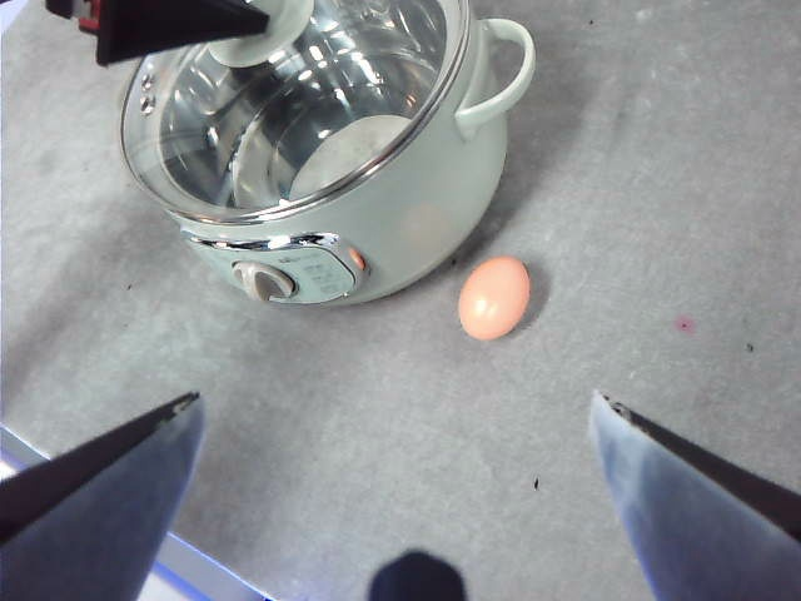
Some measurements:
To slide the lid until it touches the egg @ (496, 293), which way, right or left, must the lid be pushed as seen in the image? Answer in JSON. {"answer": "right"}
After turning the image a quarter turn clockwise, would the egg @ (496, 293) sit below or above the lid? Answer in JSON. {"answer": "below"}
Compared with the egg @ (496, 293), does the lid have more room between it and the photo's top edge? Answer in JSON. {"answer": "no"}
